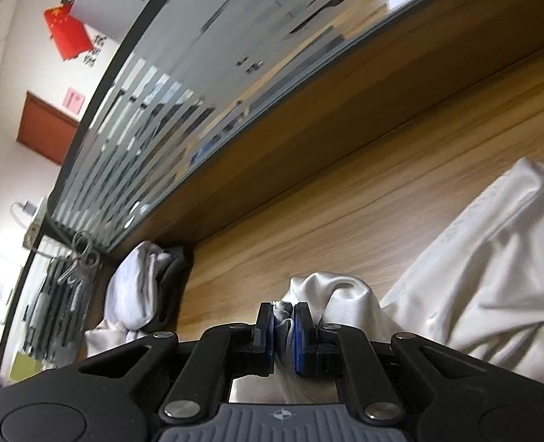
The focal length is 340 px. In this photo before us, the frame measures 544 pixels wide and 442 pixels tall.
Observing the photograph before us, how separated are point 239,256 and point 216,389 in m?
0.55

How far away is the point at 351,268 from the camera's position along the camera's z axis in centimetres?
41.4

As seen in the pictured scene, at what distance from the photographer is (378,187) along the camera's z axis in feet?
1.43

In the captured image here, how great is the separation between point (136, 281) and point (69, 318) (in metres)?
0.31

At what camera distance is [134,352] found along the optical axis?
7.6 cm

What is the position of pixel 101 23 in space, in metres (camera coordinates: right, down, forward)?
(-1.148, -1.337, 1.844)

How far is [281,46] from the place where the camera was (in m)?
0.38

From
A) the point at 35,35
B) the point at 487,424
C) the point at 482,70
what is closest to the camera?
the point at 487,424

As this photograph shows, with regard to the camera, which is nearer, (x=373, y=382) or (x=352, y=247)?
(x=373, y=382)

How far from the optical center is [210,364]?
0.238ft

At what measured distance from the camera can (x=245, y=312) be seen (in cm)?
52.6

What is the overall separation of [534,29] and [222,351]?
1.462 ft

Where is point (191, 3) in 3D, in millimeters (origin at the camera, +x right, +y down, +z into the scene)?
(-97, -260, 345)

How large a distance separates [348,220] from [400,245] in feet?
0.31

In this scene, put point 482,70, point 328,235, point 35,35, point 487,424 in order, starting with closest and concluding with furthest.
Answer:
point 487,424
point 482,70
point 328,235
point 35,35

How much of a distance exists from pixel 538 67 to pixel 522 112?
0.07 m

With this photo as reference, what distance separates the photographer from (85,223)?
77.6 centimetres

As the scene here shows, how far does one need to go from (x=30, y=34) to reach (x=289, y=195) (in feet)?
10.04

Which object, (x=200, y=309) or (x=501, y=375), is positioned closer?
(x=501, y=375)

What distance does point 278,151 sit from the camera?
0.51 meters

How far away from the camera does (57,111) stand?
2.82 metres

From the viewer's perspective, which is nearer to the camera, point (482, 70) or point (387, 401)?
point (387, 401)

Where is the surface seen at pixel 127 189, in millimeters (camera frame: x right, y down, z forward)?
(-294, -66, 660)
